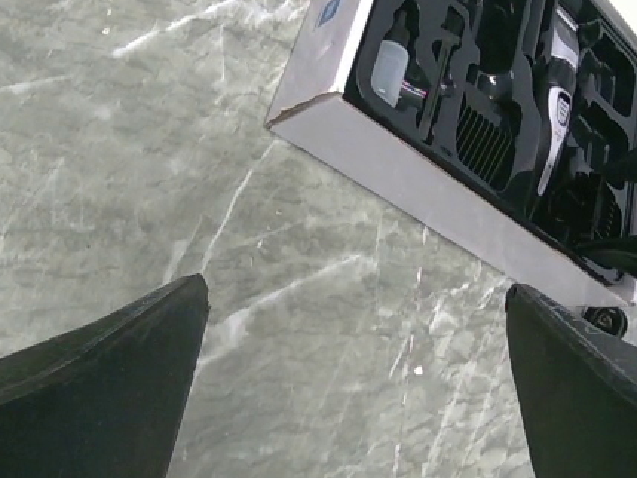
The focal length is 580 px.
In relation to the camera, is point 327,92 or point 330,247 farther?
point 330,247

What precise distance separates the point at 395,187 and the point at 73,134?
16.0cm

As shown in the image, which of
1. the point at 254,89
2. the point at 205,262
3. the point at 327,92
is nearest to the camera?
the point at 327,92

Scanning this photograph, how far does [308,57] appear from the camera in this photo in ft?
0.927

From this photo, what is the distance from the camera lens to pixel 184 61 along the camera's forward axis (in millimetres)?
275

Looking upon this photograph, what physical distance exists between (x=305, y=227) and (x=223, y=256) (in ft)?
0.157

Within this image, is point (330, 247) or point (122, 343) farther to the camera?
point (330, 247)

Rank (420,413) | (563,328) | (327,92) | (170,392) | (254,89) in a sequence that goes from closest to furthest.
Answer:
(563,328), (170,392), (327,92), (254,89), (420,413)

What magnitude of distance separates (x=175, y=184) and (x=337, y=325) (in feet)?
0.363

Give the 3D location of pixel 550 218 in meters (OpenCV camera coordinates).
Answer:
(0.146, -0.013, 0.355)

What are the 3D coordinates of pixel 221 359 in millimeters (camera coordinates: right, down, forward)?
(-43, 55, 272)

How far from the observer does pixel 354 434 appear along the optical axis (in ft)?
1.018

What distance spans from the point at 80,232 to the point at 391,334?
0.172 meters

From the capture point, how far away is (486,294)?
38.0cm

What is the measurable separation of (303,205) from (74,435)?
220mm

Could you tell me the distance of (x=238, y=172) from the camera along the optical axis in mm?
285

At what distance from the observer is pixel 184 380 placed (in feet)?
0.457

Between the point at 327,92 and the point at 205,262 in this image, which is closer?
the point at 327,92

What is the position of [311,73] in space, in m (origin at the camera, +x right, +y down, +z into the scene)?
(-0.003, -0.077, 0.269)

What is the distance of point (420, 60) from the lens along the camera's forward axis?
289mm

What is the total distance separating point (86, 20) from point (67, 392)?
0.683 ft

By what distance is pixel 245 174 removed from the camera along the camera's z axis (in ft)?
0.943

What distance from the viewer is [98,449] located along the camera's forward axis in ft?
0.323
